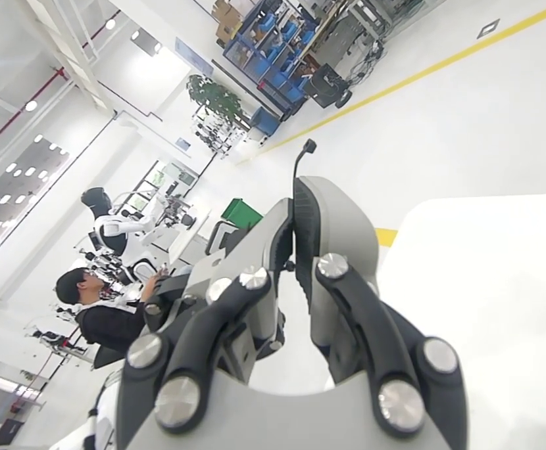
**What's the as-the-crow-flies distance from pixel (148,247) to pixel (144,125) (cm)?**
Roughly 459.5 centimeters in a straight line.

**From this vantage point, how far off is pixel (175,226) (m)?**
Pixel (175,226) sits about 3.195 meters away.

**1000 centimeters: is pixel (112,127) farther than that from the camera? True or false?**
False

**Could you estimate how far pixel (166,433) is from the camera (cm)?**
Its depth is about 6.0 centimeters.

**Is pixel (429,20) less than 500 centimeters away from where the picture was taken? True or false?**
True

